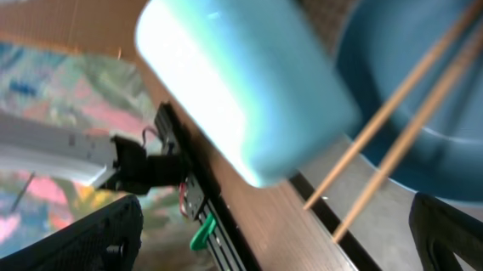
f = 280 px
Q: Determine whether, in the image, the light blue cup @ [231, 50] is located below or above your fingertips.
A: Above
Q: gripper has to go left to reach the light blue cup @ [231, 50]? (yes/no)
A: Yes
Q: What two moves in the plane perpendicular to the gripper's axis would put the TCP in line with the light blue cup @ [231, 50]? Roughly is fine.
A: 1 centimeter to the left, then 5 centimeters up
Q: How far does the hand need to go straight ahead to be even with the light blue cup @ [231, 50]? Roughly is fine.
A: Approx. 3 centimeters
